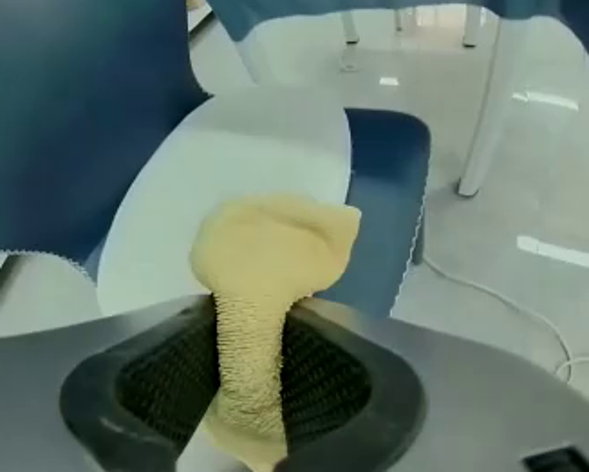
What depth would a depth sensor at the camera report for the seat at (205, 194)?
31.9 centimeters
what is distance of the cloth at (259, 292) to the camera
9.7 centimeters
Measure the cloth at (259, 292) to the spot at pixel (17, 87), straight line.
38.7 centimeters
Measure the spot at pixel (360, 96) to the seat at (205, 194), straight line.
82.4 centimeters
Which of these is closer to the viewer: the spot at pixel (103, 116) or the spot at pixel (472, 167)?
the spot at pixel (103, 116)
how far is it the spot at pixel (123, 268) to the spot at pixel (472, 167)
70.0 centimeters
